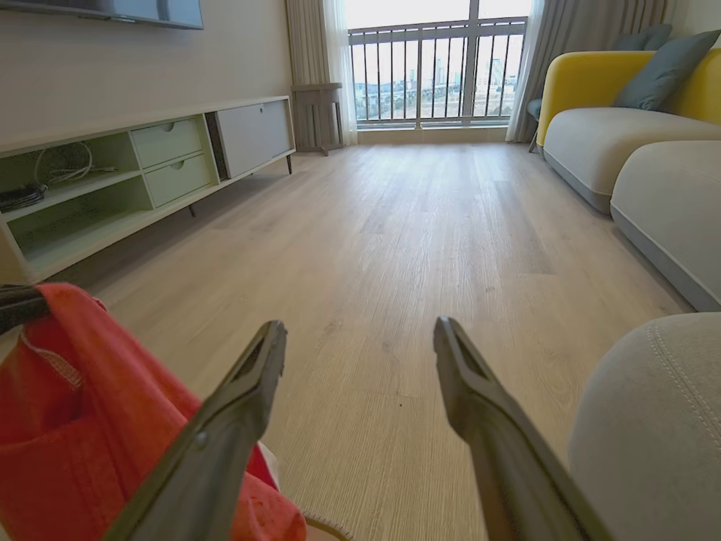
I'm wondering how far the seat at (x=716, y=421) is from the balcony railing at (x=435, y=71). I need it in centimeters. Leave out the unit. 384
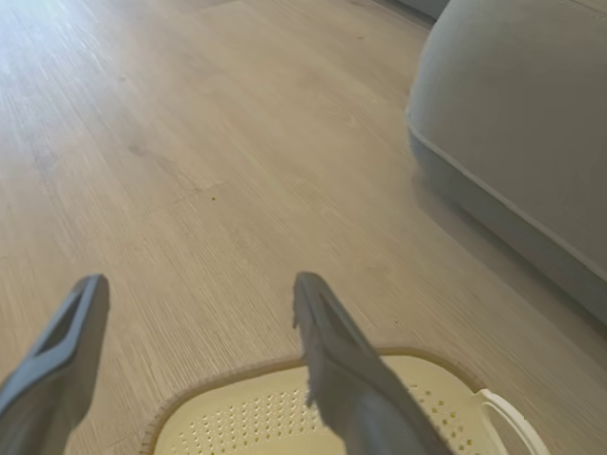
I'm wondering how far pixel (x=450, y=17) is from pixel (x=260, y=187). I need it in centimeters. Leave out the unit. 37
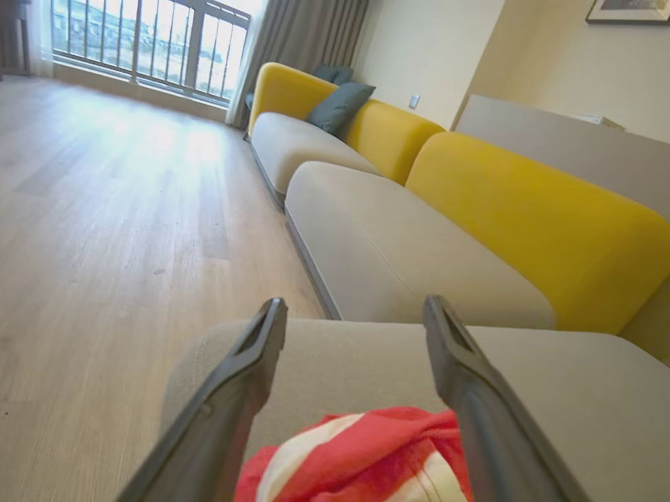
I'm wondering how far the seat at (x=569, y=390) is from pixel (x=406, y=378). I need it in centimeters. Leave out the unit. 30
